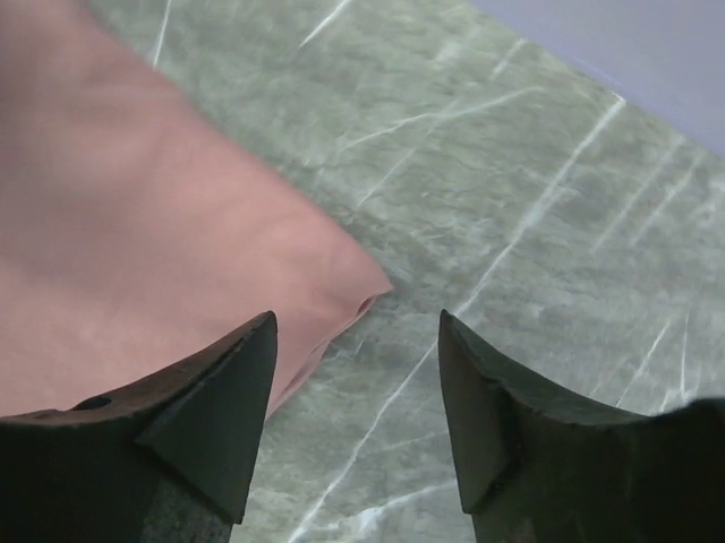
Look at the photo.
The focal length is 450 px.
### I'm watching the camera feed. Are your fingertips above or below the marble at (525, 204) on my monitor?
below

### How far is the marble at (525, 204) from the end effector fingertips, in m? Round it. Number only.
0.14

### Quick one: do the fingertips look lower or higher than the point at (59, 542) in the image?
higher

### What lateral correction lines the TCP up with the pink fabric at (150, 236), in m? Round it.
left by 0.10

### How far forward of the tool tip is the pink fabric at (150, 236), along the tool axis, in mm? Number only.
61

